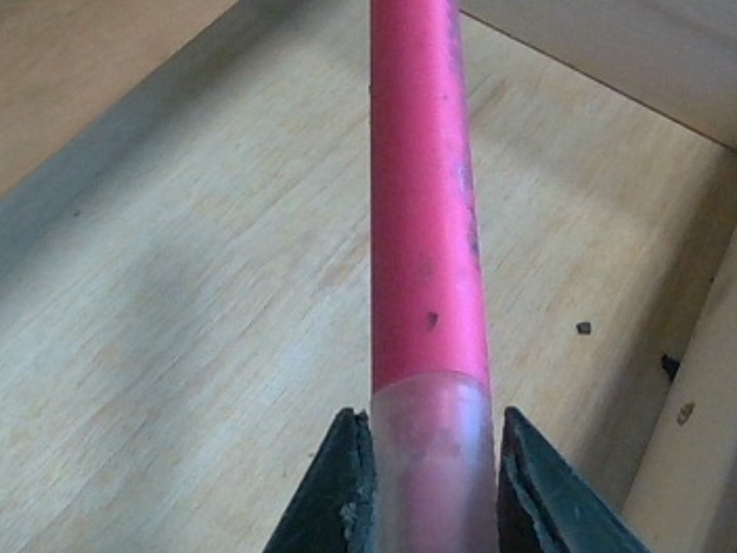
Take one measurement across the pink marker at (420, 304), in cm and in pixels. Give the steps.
Actual span ≈ 1.5 cm
Edges: (372, 305), (481, 304)
Span in pixels = √((481 − 372)² + (305 − 304)²) = 109 px
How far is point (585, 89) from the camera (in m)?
0.380
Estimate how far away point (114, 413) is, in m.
0.267
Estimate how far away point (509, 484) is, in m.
0.086
